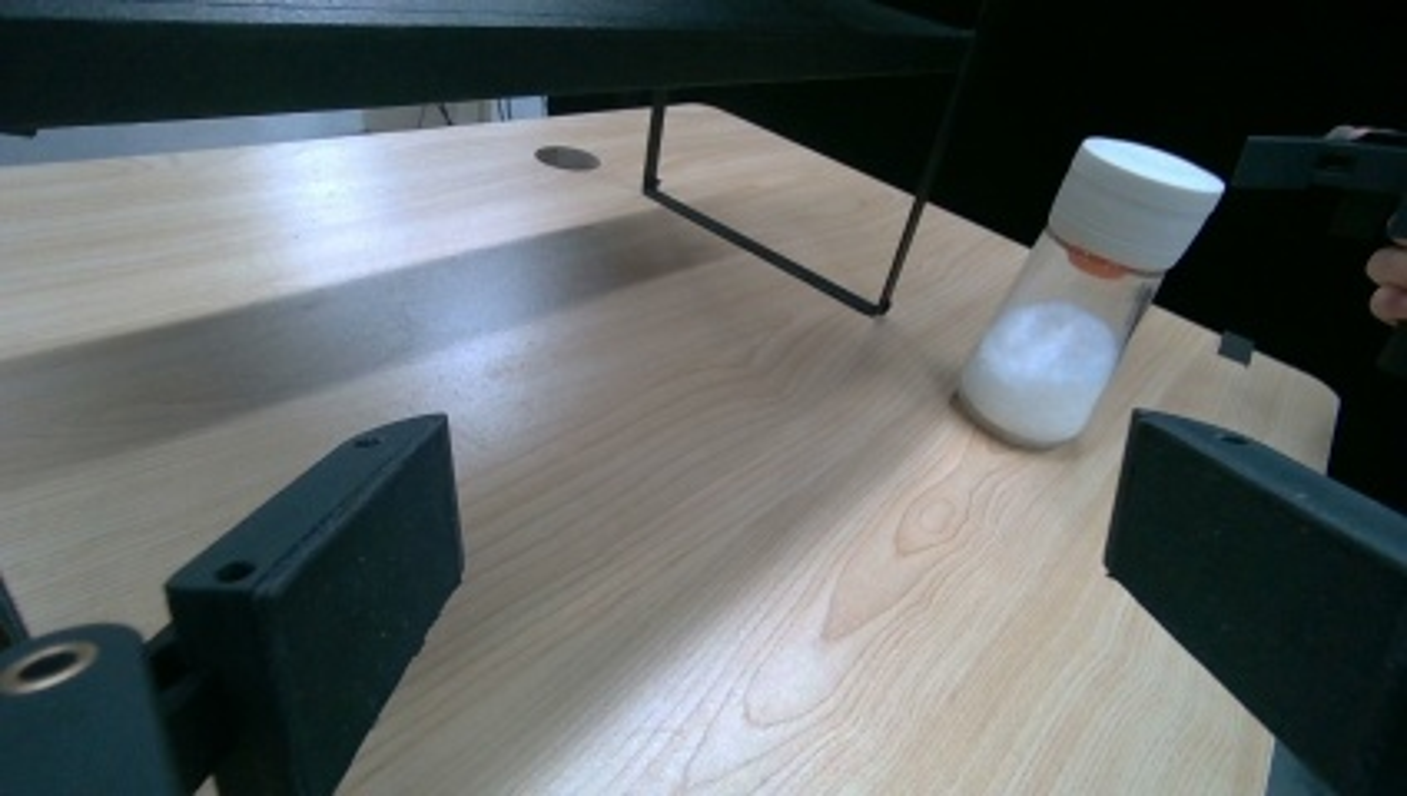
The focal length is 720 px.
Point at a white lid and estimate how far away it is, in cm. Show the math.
Pixel: (1129, 207)
Endpoints: (1065, 178), (1198, 229)
Size in the image = √((1198 − 1065)² + (229 − 178)²) = 142 px
Actual size ≈ 5.4 cm
Depth = focal length × actual size ÷ size in the image = 720 × 5.4 ÷ 142 = 27.4 cm
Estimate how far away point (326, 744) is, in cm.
7.2
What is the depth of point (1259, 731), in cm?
24.5
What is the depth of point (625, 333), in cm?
37.3
